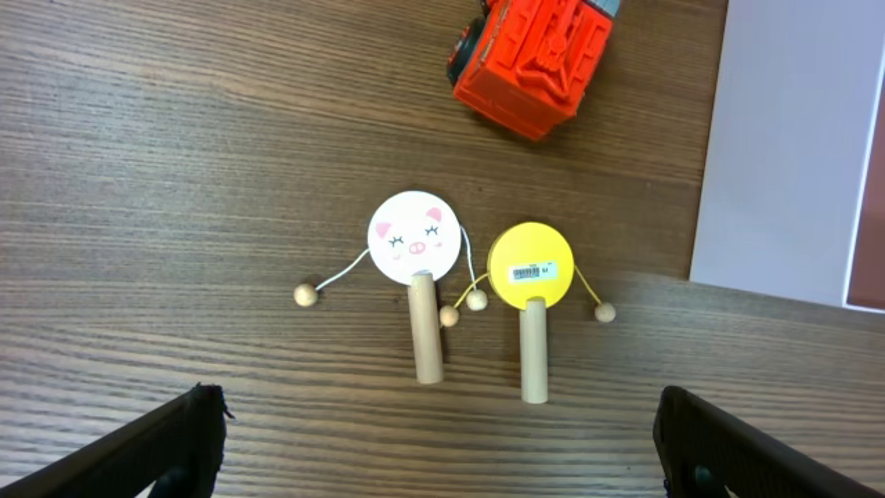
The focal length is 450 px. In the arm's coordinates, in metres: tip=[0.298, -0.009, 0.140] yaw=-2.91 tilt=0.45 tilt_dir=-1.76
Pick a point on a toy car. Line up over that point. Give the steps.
Toy car: at (527, 53)
Spot straight below the gripper: (386, 297)
Offset right in the image ~ 0.052 m
Offset up in the image ~ 0.110 m
Image right, in the arm's axes = (cos(yaw), sin(yaw)) = (cos(-2.91), sin(-2.91)) = (-0.973, -0.230)
Image up, in the arm's axes = (-sin(yaw), cos(yaw)) = (0.230, -0.973)
Move = offset right * image right + offset up * image up = 0.052 * (-0.973, -0.230) + 0.110 * (0.230, -0.973) = (-0.025, -0.119) m
Goal = tip + move = (0.298, -0.009) + (-0.025, -0.119) = (0.273, -0.128) m
Distance to move = sqrt((-0.025)**2 + (-0.119)**2) = 0.122 m
Lined up before moving (within 0.02 m)? 0.122 >= 0.02, so no
